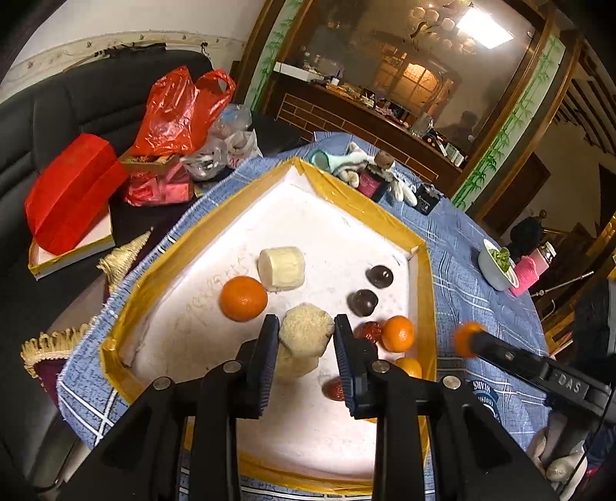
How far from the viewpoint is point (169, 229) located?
7.73 inches

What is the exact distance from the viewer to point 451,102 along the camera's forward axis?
0.953 meters

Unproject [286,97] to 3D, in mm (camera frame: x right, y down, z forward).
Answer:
(-117, -928, 1123)

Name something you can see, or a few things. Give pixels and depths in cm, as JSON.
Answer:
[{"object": "yellow-rimmed tray", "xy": [216, 227], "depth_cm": 19.5}, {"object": "beige rough-skinned chunk", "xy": [306, 334], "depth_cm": 11.2}]

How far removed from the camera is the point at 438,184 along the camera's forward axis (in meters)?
1.140

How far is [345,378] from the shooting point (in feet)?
0.267

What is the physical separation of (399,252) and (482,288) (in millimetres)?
209

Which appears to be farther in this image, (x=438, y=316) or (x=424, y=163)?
(x=424, y=163)

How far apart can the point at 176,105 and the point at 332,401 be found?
0.818 meters

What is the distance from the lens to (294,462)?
0.390ft

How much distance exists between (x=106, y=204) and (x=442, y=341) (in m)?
0.804

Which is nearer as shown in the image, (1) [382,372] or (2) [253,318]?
(1) [382,372]

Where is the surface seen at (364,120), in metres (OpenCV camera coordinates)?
(0.304, -0.728, 1.065)

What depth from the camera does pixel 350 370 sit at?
0.257 feet

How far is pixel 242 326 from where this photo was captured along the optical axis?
171mm

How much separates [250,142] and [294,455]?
38.65 inches

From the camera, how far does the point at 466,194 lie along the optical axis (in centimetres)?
122.9

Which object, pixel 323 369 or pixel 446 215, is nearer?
pixel 323 369
